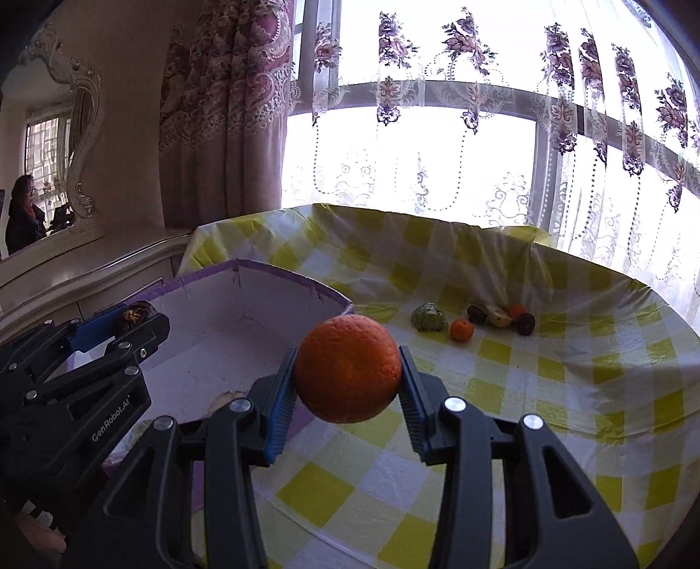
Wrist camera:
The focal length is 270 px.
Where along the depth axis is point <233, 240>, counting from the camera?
44.4 cm.
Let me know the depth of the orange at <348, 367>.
9.1 cm.
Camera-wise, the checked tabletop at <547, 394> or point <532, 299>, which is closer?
The checked tabletop at <547, 394>.
